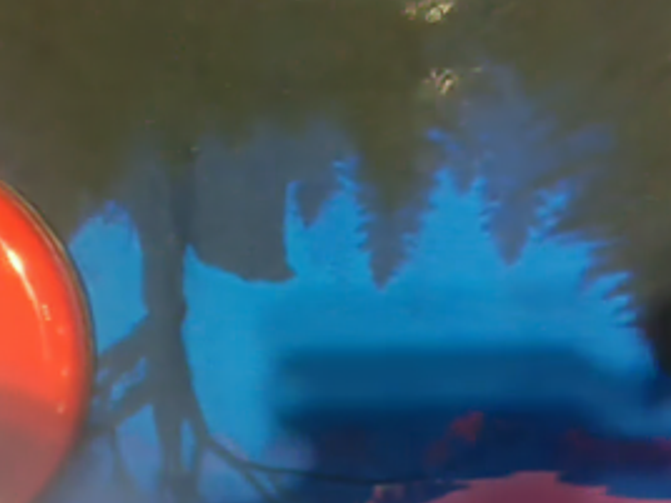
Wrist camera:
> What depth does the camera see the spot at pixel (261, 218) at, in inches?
14.3 inches
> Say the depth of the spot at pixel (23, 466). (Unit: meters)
0.351 meters
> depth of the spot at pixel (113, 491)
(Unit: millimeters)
370 millimeters
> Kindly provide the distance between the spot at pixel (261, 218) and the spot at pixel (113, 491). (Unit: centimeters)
10.4 centimeters
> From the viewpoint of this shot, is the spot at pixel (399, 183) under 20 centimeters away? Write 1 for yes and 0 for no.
0
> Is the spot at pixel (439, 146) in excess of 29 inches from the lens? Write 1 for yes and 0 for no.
0
